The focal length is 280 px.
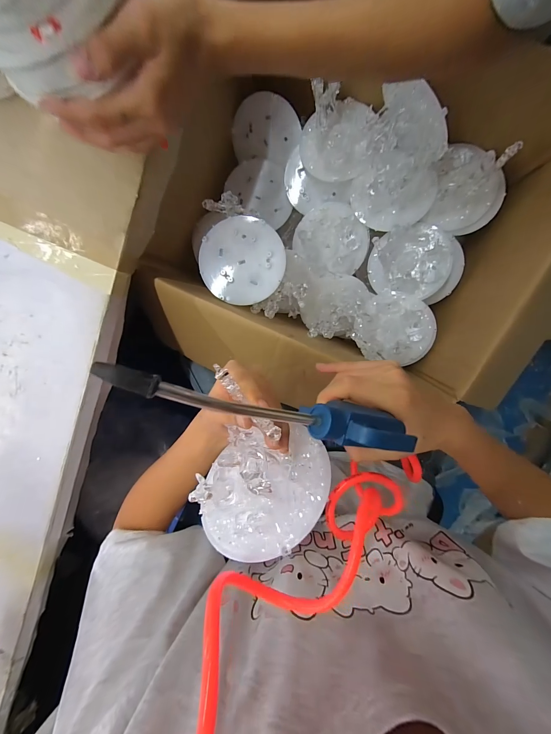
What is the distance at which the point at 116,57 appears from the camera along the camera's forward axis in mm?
196

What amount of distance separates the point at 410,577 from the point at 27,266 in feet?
1.799

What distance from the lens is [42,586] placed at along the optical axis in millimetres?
444

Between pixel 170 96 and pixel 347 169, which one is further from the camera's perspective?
pixel 347 169

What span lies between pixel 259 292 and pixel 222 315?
3.04 inches

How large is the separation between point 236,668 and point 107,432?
580 millimetres

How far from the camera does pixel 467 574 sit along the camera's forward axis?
10.18 inches

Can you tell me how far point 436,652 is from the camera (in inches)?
8.38

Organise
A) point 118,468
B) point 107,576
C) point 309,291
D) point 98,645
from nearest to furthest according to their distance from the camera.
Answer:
point 98,645
point 107,576
point 309,291
point 118,468

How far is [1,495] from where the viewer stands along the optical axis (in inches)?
16.04

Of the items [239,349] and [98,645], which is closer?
[98,645]

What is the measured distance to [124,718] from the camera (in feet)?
0.573

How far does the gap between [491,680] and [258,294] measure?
0.444 metres

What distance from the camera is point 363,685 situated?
188mm

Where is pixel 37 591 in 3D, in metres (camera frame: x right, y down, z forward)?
(-0.373, 0.351, 0.440)

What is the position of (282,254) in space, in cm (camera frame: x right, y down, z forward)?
(1.1, -17.1, 42.7)

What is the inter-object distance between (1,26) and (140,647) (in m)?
0.447

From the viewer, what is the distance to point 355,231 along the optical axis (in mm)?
482

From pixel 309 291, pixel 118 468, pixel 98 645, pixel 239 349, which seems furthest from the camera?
pixel 118 468

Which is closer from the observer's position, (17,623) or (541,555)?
(541,555)

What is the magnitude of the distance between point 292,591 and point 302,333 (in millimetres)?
381

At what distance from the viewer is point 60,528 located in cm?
42.2

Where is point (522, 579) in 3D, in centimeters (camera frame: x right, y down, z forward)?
(23.2, 20.0, 26.4)
